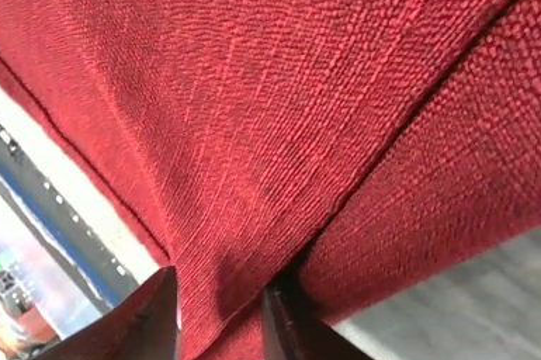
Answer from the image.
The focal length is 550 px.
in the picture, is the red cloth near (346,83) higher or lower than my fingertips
higher

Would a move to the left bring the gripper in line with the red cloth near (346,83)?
no

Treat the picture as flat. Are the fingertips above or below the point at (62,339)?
above

